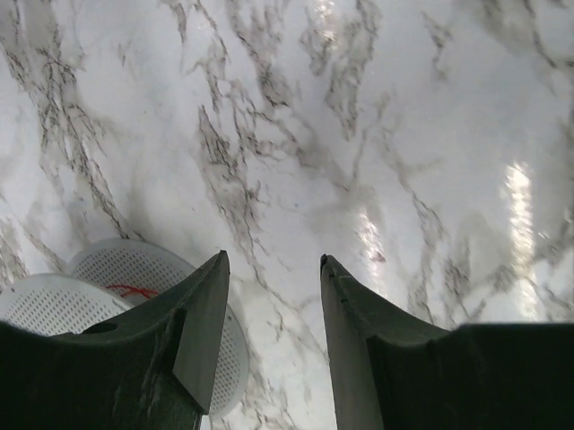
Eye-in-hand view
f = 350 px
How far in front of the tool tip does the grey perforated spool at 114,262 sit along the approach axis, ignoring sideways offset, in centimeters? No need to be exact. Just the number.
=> 9
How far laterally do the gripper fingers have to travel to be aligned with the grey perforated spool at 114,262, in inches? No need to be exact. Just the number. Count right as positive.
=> -6
